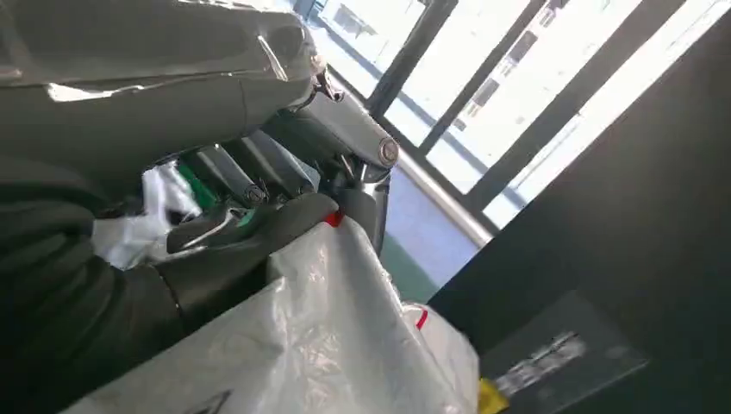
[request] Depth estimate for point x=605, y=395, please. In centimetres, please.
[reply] The estimated depth of point x=605, y=395 from the camera is 19.5 centimetres.
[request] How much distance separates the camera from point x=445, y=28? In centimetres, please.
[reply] Point x=445, y=28 appears at a camera distance of 273.8 centimetres.
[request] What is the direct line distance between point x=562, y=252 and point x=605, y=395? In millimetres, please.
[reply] The vector from point x=562, y=252 to point x=605, y=395 has a length of 81 millimetres.
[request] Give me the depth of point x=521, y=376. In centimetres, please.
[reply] Point x=521, y=376 lies at roughly 21.5 centimetres from the camera.
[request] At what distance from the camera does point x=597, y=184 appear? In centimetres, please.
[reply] Measured from the camera, point x=597, y=184 is 18.6 centimetres away.
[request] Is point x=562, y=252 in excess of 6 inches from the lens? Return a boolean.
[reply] true
